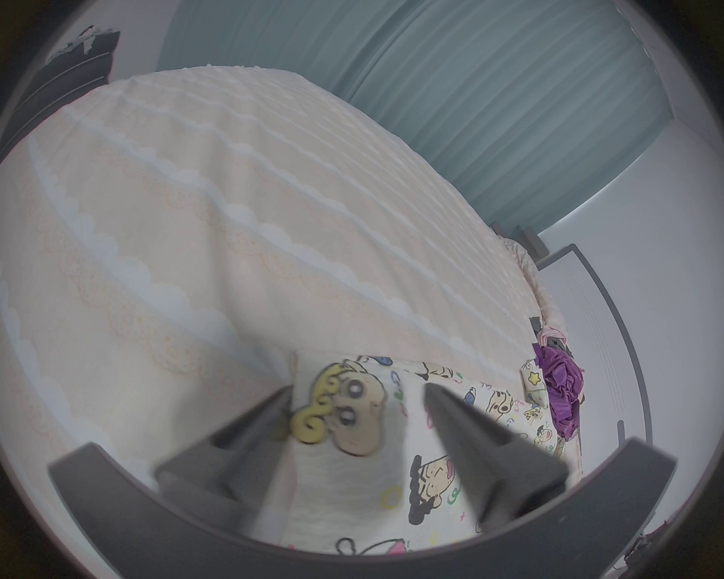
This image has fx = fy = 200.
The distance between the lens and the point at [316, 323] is 11.3 cm.
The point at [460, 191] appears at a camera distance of 116.8 cm.
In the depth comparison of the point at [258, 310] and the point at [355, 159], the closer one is the point at [258, 310].
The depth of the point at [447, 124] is 86.0 cm.
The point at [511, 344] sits 30.7 cm from the camera.
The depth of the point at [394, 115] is 87.2 cm.
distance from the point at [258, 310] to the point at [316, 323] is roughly 3.4 cm
